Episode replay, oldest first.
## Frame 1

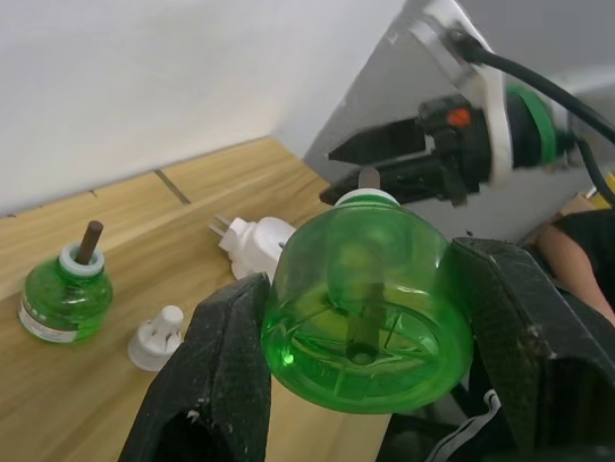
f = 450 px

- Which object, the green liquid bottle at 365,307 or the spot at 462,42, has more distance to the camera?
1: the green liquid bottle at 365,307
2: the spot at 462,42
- 2
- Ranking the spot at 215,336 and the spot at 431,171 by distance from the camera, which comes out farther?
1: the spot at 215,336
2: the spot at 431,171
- 2
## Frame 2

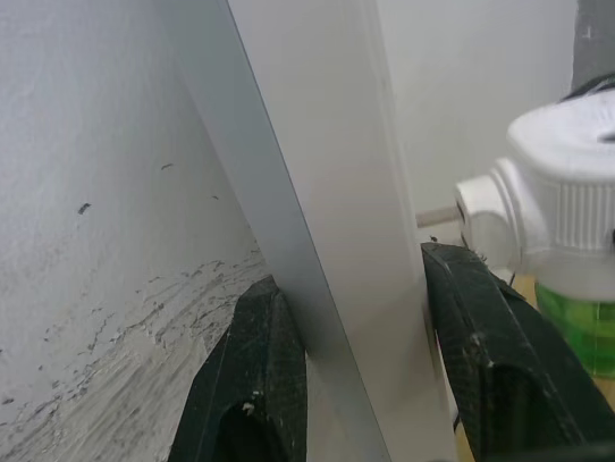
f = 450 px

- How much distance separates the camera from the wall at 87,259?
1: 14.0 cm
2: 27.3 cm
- 1
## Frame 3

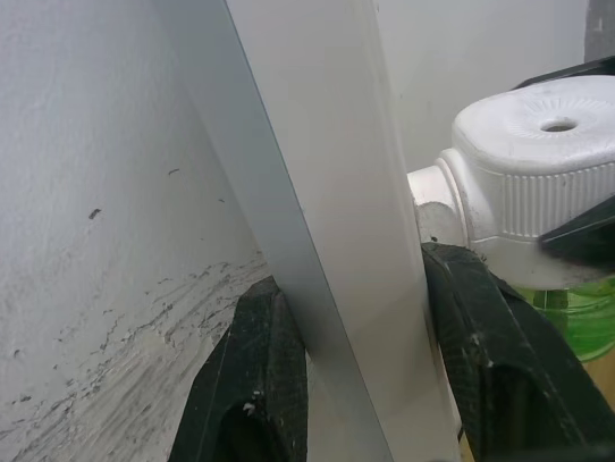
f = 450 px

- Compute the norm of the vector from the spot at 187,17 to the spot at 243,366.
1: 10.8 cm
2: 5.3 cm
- 2
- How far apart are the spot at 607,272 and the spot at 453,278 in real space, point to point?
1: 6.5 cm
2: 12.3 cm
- 1
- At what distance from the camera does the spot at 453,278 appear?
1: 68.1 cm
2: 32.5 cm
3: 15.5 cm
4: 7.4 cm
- 4
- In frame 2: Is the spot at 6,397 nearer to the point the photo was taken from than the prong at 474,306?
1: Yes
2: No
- 2
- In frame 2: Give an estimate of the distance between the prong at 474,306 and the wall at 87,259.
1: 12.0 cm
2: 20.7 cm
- 1
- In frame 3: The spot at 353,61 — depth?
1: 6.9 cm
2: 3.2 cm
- 1
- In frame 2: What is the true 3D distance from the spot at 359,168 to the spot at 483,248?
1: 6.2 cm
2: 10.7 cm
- 1
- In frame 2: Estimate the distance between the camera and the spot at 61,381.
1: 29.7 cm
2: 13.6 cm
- 2
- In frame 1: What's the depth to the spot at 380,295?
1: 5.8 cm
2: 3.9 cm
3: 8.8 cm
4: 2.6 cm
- 3
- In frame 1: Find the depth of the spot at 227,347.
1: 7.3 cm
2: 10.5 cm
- 1
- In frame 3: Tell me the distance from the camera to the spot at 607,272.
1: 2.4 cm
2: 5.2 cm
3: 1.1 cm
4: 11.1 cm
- 4
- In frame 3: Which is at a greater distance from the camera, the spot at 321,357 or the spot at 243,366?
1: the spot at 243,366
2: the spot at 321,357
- 2
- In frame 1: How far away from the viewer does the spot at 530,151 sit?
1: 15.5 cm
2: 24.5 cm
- 2
